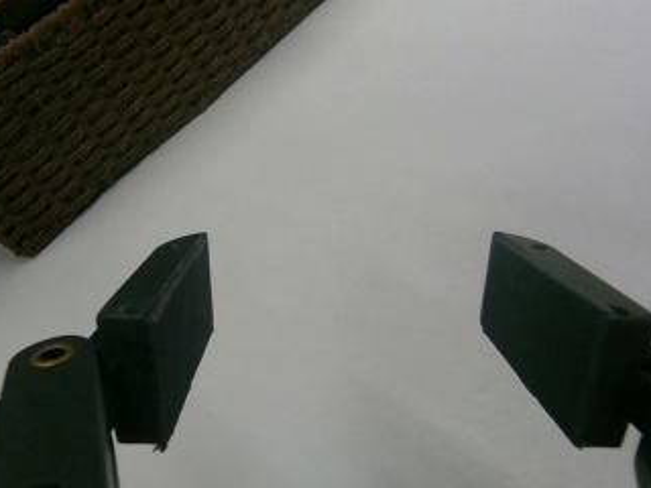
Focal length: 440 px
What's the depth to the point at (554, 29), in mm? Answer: Somewhere near 295 mm.
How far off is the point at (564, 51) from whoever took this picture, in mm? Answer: The depth is 278 mm.
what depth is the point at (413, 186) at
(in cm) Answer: Around 25.4 cm.
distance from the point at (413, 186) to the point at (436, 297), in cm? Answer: I get 7.4 cm.
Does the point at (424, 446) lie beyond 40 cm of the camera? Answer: No
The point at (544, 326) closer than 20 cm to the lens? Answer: Yes
